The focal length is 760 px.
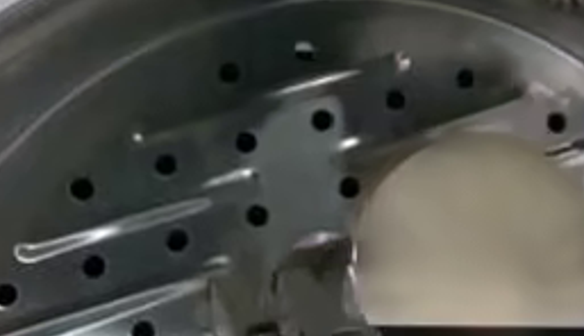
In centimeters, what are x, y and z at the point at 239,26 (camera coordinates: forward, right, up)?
(24.1, -1.6, 4.5)

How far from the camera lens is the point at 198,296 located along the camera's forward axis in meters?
0.242

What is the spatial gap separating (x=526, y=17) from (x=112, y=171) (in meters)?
0.133

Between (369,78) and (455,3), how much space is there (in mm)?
37

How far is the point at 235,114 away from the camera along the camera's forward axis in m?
0.244

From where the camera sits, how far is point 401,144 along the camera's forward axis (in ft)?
0.798

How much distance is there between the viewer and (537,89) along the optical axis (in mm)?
250

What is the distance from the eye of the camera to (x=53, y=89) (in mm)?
216

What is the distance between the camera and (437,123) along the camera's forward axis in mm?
244

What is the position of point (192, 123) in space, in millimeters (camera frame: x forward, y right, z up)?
(243, -29, 14)

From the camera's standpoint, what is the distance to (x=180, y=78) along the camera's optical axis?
242mm

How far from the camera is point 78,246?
0.242 meters

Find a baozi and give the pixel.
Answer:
(471, 232)

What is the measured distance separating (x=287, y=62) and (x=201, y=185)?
4.6 centimetres
